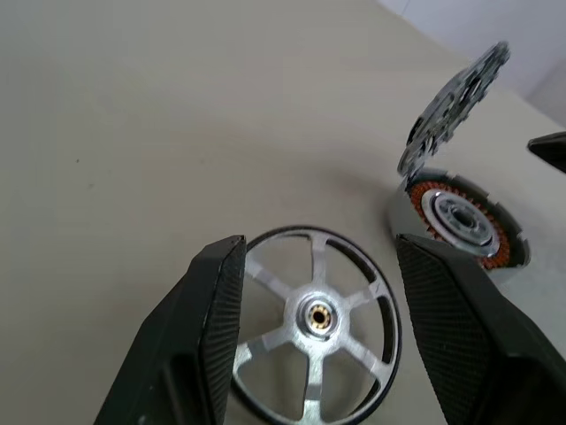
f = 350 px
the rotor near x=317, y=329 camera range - 13.5 centimetres
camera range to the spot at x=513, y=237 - 24.6 centimetres
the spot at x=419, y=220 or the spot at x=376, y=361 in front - the spot at x=376, y=361
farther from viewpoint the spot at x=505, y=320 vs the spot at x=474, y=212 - the spot at x=474, y=212
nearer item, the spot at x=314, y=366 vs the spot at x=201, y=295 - the spot at x=201, y=295
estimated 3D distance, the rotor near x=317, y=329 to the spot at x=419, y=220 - 11.5 centimetres
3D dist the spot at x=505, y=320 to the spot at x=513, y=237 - 22.2 centimetres
